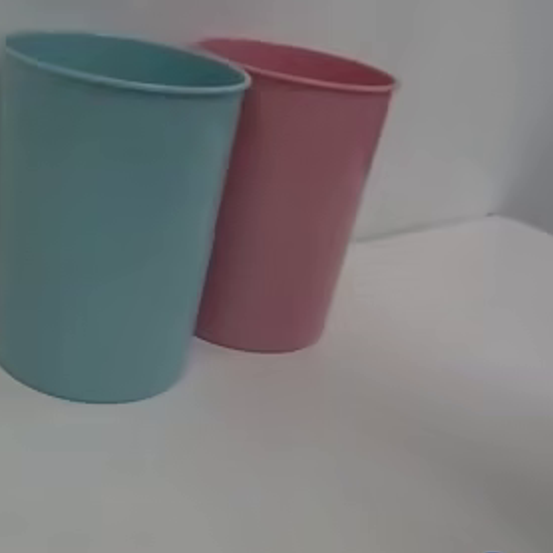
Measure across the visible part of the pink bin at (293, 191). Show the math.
Physical size ≈ 26.6 cm
Opposite edges: (295, 46), (295, 351)
Size in the image = 351 − 46 = 305 px
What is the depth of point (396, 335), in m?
0.730
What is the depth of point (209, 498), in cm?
48.7
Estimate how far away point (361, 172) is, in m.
0.610
